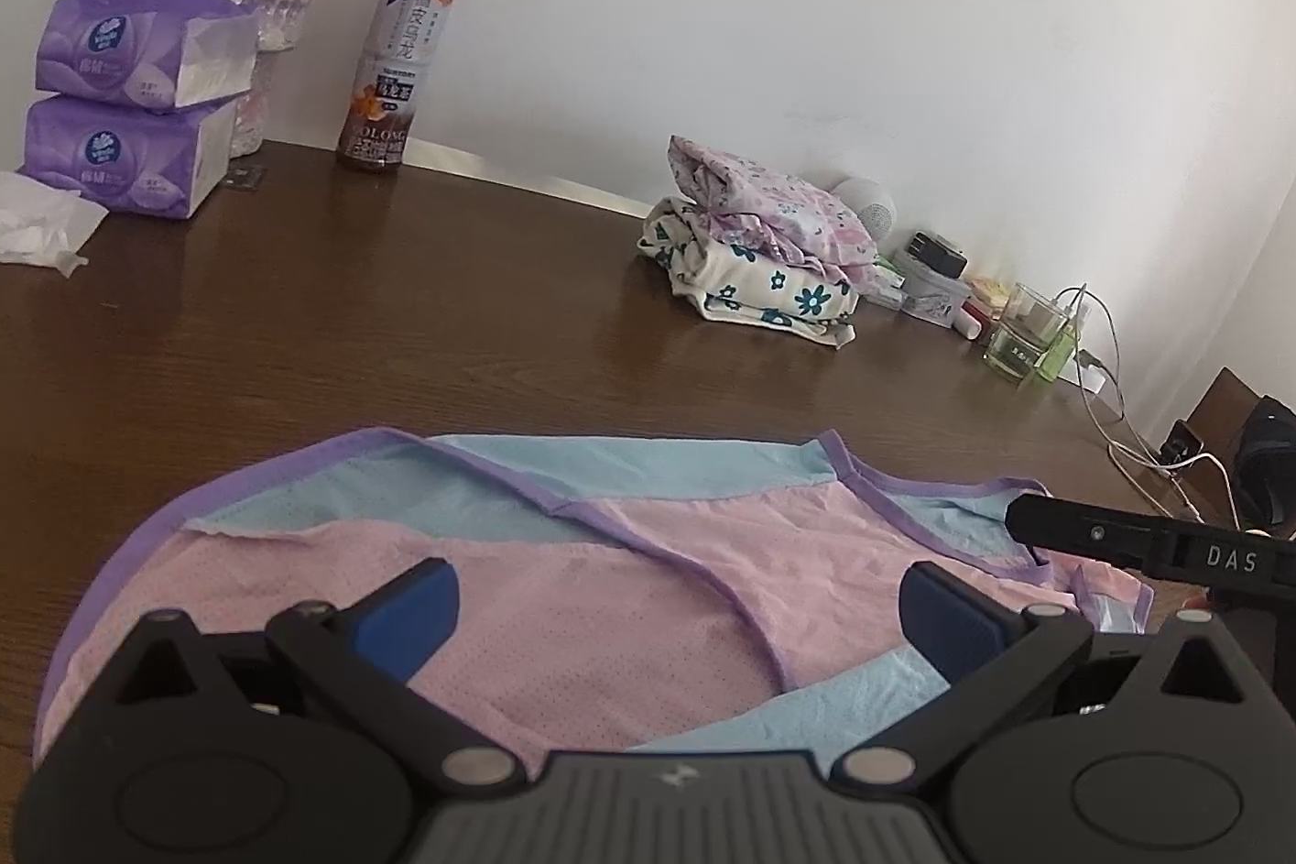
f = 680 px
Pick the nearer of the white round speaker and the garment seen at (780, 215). The garment is nearer the lens.
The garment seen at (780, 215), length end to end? Roughly 0.189m.
